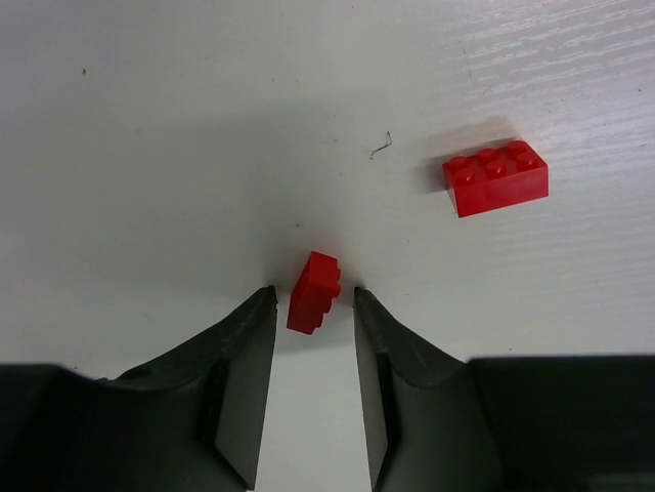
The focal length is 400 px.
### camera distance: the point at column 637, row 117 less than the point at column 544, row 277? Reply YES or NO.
YES

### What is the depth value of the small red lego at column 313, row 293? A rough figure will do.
The depth is 13 centimeters.

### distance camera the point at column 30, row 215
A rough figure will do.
Around 13 centimeters.

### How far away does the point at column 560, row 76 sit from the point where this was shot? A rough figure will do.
The point at column 560, row 76 sits about 10 centimeters away.

